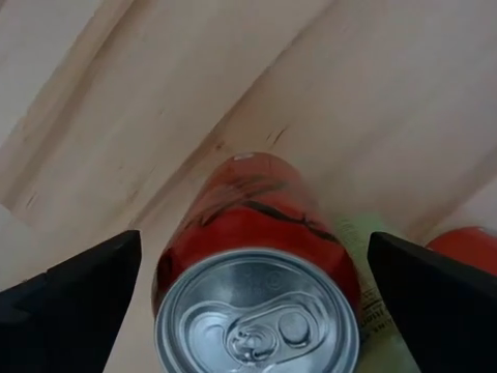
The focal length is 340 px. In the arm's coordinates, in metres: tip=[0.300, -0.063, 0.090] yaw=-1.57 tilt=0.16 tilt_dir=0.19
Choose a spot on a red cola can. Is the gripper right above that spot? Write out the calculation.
Red cola can: pixel (256, 300)
Where the gripper would land: (258, 248)
Error right in the picture ≈ -0.002 m
Error up in the picture ≈ -0.006 m
Picture right, in the arm's axes = (cos(yaw), sin(yaw)) = (cos(-1.57), sin(-1.57)) = (0.001, -1.000)
Picture up, in the arm's axes = (-sin(yaw), cos(yaw)) = (1.000, 0.001)
Move = error right · picture right + error up · picture up = -0.002 · (0.001, -1.000) + (-0.006) · (1.000, 0.001) = (-0.006, 0.002) m
Goal = tip + move = (0.300, -0.063) + (-0.006, 0.002) = (0.294, -0.061) m
Distance to move = √((-0.006)² + 0.002²) = 0.006 m
Lined up (within 0.02 m)? 0.006 < 0.02, so yes
